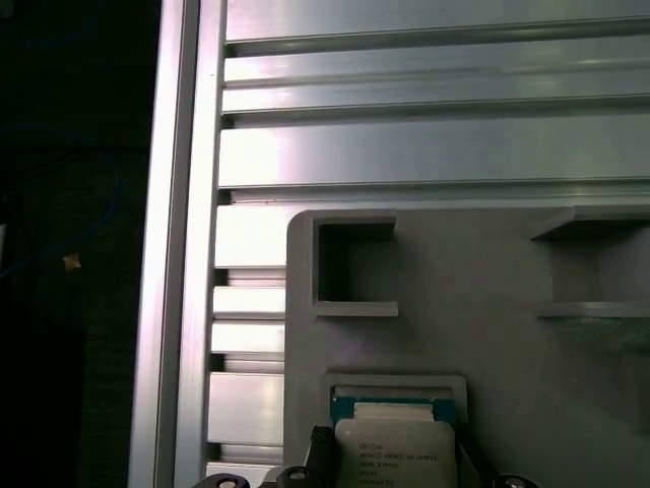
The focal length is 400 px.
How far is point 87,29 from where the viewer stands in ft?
4.016

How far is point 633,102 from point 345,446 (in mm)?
201

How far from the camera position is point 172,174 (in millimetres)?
190

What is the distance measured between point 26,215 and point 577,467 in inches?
55.04

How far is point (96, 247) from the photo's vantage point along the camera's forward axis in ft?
3.721

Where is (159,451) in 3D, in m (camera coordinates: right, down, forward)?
(-0.074, 0.091, 0.179)

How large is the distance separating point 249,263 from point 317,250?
0.171 feet

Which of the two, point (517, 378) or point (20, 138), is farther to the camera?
point (20, 138)

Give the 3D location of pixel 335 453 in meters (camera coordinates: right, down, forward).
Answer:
(0.004, 0.071, 0.140)

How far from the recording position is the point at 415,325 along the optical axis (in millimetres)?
174

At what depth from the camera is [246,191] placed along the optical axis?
0.642 feet

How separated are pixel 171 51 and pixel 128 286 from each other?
104.9 cm

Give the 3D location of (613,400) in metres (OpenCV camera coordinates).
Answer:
(0.124, 0.064, 0.170)

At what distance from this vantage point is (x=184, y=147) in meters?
0.195

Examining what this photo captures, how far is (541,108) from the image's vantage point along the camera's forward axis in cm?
18.9

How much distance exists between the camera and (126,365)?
109.0cm

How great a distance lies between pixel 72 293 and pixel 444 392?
122.4 centimetres

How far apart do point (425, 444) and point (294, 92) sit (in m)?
0.165

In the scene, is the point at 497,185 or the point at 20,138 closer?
the point at 497,185

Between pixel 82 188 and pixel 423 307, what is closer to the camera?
pixel 423 307

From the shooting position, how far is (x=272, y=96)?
0.199 meters
